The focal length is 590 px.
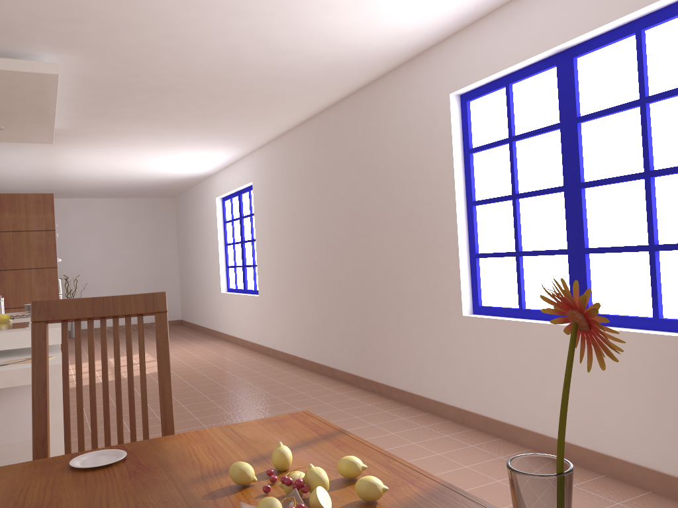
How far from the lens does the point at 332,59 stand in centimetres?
406

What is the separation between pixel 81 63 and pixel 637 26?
3.28 m

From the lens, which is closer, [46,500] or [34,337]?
[46,500]

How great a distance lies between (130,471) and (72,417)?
155 inches

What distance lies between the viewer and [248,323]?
775 centimetres

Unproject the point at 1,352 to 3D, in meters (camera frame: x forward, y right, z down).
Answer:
(3.74, -2.15, 0.63)

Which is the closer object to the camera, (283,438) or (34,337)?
(283,438)

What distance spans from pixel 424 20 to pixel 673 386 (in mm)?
2361

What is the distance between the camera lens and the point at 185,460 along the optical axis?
46.2 inches

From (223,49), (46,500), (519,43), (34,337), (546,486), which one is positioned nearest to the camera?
(546,486)

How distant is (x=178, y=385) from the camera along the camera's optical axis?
5.61 meters

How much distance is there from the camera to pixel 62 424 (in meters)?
3.14

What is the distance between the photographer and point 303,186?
5934 millimetres

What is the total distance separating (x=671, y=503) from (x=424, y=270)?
2.05 meters

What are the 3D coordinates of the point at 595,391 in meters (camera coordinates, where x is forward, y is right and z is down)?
(2.89, 1.26, 0.68)

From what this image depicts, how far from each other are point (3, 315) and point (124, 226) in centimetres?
720

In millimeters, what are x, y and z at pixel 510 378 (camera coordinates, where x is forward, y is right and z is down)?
(3417, 996, 726)

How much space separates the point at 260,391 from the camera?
5113mm

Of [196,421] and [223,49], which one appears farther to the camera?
[196,421]

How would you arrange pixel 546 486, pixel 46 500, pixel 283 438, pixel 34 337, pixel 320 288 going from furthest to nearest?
pixel 320 288 → pixel 34 337 → pixel 283 438 → pixel 46 500 → pixel 546 486

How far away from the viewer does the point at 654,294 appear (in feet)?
8.79

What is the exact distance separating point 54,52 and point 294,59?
4.94 ft

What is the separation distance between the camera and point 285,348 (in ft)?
21.7
